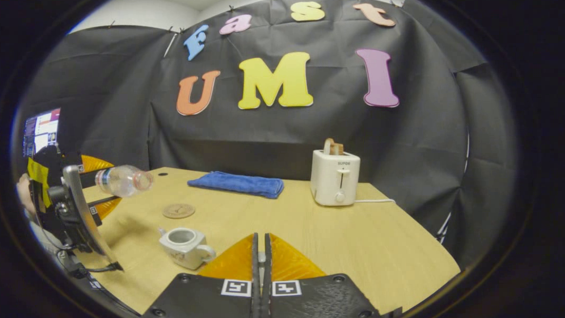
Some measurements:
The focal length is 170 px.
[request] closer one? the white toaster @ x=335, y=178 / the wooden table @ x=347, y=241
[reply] The wooden table
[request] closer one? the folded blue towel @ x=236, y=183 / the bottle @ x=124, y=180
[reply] The bottle
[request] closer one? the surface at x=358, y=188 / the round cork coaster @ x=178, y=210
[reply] The round cork coaster @ x=178, y=210
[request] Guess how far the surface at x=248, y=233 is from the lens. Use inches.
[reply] About 12.5 inches
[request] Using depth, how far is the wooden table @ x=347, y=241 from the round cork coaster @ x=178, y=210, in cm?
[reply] About 42.4 centimeters
